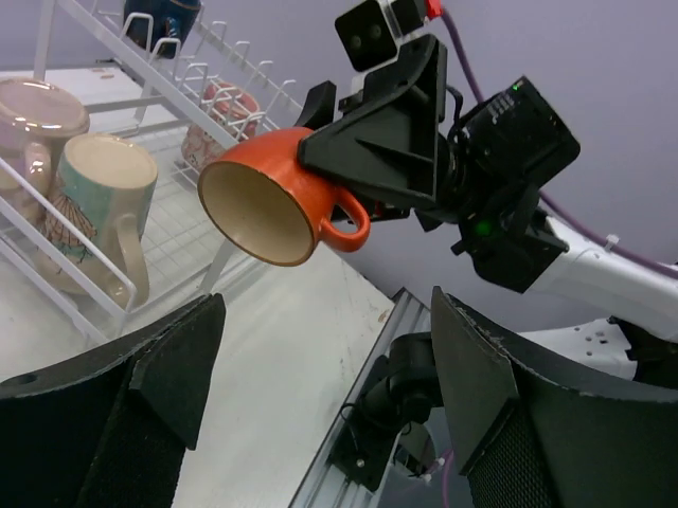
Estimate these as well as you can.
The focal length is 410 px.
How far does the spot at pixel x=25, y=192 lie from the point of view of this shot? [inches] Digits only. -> 14.5
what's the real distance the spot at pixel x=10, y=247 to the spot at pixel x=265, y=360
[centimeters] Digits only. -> 30.3
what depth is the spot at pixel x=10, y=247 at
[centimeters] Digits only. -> 42.2
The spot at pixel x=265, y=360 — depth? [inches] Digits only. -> 20.9
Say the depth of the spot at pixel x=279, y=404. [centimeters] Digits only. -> 49.9
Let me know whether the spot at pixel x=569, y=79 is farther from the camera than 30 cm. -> yes
